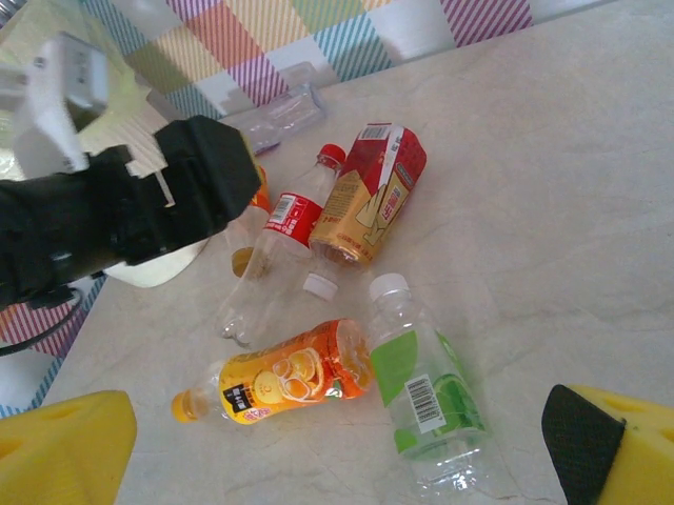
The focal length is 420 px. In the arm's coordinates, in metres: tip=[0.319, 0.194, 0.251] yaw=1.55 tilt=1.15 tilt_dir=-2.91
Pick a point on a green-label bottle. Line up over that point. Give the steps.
Green-label bottle: at (427, 389)
Going straight down, the gripper lands at: (524, 496)
Offset right in the image ≈ -0.035 m
Offset up in the image ≈ 0.058 m
Image right, in the arm's axes = (cos(yaw), sin(yaw)) = (cos(1.55), sin(1.55)) = (0.021, 1.000)
Image up, in the arm's axes = (-sin(yaw), cos(yaw)) = (-1.000, 0.021)
Move = offset right × image right + offset up × image up = -0.035 × (0.021, 1.000) + 0.058 × (-1.000, 0.021) = (-0.059, -0.034) m
Target = tip + move = (0.319, 0.194) + (-0.059, -0.034) = (0.260, 0.160) m
Length of the move = √((-0.059)² + (-0.034)²) = 0.068 m
Lined up before moving (within 0.02 m)? 0.068 ≥ 0.02, so no
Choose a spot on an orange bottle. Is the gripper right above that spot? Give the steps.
Orange bottle: at (284, 379)
Going straight down, the gripper lands at: (524, 496)
Offset right in the image ≈ -0.151 m
Offset up in the image ≈ 0.086 m
Image right, in the arm's axes = (cos(yaw), sin(yaw)) = (cos(1.55), sin(1.55)) = (0.021, 1.000)
Image up, in the arm's axes = (-sin(yaw), cos(yaw)) = (-1.000, 0.021)
Move = offset right × image right + offset up × image up = -0.151 × (0.021, 1.000) + 0.086 × (-1.000, 0.021) = (-0.089, -0.149) m
Target = tip + move = (0.319, 0.194) + (-0.089, -0.149) = (0.230, 0.045) m
Length of the move = √((-0.089)² + (-0.149)²) = 0.174 m
Lined up (within 0.02 m)? 0.174 ≥ 0.02, so no
